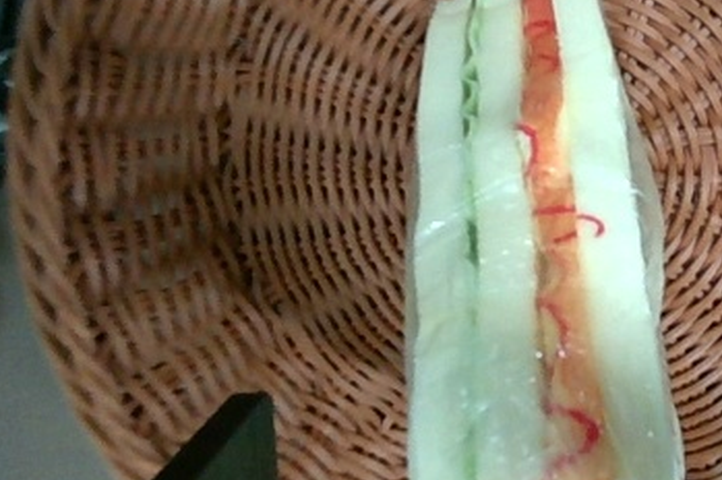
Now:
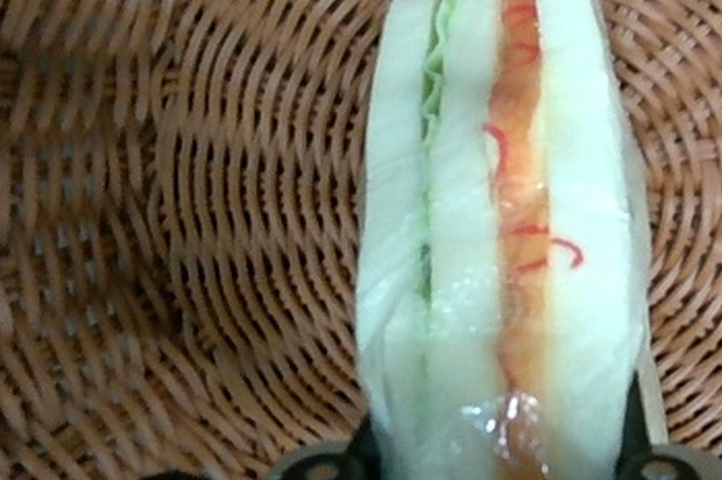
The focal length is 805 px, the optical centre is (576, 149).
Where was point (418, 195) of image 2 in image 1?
[464, 181]
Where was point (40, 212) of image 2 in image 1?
[139, 184]
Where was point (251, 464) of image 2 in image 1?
[311, 402]
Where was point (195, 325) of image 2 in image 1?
[263, 283]
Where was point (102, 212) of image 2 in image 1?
[187, 184]
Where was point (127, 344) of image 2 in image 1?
[208, 297]
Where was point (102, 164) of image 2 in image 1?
[187, 143]
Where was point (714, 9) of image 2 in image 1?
[714, 14]
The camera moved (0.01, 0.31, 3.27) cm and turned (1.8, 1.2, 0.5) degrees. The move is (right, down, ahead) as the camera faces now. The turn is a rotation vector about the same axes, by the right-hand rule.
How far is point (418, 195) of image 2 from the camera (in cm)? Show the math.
In image 1: (464, 181)
Lens distortion: small
Corrected for the turn = (464, 181) rotated by (-1.8, -1.2, -0.5) degrees = (447, 208)
Disparity in x = 447 - 418 = 29 px
Pixels from centre = 447 - 576 = -129 px
Depth = (focal length * move right - pixels from centre * move ahead) / disparity = (805 * 0.01 - (-129) * 3.27) / 29 = (8.05 - (-421.83)) / 29 = 429.88 / 29 = 14.8 cm
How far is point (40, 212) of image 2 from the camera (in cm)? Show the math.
In image 1: (139, 184)
Lens distortion: small
Corrected for the turn = (139, 184) rotated by (-1.8, -1.2, -0.5) degrees = (116, 214)
Disparity in x = 116 - 40 = 76 px
Pixels from centre = 116 - 576 = -460 px
Depth = (focal length * move right - pixels from centre * move ahead) / disparity = (805 * 0.01 - (-460) * 3.27) / 76 = (8.05 - (-1504.2)) / 76 = 1512.25 / 76 = 19.9 cm
